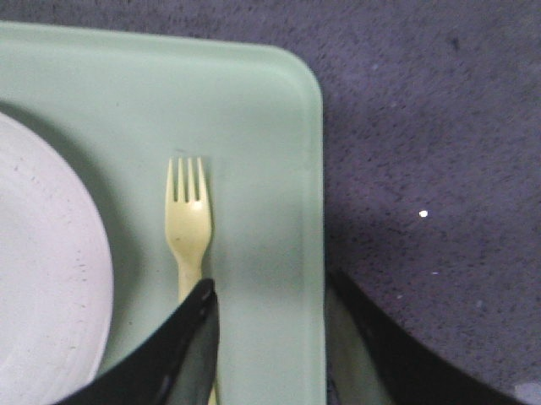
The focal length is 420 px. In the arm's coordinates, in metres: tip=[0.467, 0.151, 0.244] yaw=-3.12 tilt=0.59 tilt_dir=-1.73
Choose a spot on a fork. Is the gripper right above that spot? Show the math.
Fork: pixel (188, 227)
Where the gripper would land: (252, 295)
Gap right in the image: about -0.036 m
Gap up in the image: about 0.039 m
Image right, in the arm's axes = (cos(yaw), sin(yaw)) = (cos(-3.12), sin(-3.12)) = (-1.000, -0.022)
Image up, in the arm's axes = (-sin(yaw), cos(yaw)) = (0.022, -1.000)
Move = gap right * image right + gap up * image up = -0.036 * (-1.000, -0.022) + 0.039 * (0.022, -1.000) = (0.037, -0.038) m
Target = tip + move = (0.467, 0.151) + (0.037, -0.038) = (0.504, 0.113) m
Distance to move = sqrt(0.037^2 + (-0.038)^2) = 0.053 m
Lined up (within 0.02 m)? 0.053 >= 0.02, so no
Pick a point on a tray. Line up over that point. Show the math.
Tray: pixel (122, 101)
Where the gripper would land: (252, 295)
Gap right in the image: about -0.075 m
Gap up in the image: about 0.112 m
Image right, in the arm's axes = (cos(yaw), sin(yaw)) = (cos(-3.12), sin(-3.12)) = (-1.000, -0.022)
Image up, in the arm's axes = (-sin(yaw), cos(yaw)) = (0.022, -1.000)
Move = gap right * image right + gap up * image up = -0.075 * (-1.000, -0.022) + 0.112 * (0.022, -1.000) = (0.077, -0.110) m
Target = tip + move = (0.467, 0.151) + (0.077, -0.110) = (0.544, 0.041) m
Distance to move = sqrt(0.077^2 + (-0.110)^2) = 0.134 m
Already lined up (within 0.02 m)? 0.134 >= 0.02, so no
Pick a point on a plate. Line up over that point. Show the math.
Plate: pixel (55, 257)
Where the gripper would land: (252, 295)
Gap right in the image: about -0.106 m
Gap up in the image: about 0.023 m
Image right, in the arm's axes = (cos(yaw), sin(yaw)) = (cos(-3.12), sin(-3.12)) = (-1.000, -0.022)
Image up, in the arm's axes = (-sin(yaw), cos(yaw)) = (0.022, -1.000)
Move = gap right * image right + gap up * image up = -0.106 * (-1.000, -0.022) + 0.023 * (0.022, -1.000) = (0.107, -0.021) m
Target = tip + move = (0.467, 0.151) + (0.107, -0.021) = (0.574, 0.130) m
Distance to move = sqrt(0.107^2 + (-0.021)^2) = 0.109 m
Already lined up (within 0.02 m)? 0.109 >= 0.02, so no
